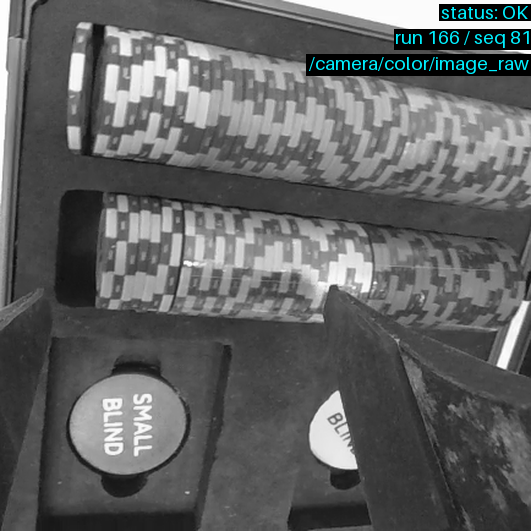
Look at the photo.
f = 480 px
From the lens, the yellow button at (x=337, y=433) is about 9 inches away.
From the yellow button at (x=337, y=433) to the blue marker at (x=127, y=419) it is 4 inches.
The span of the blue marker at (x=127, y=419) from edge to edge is 2 inches.
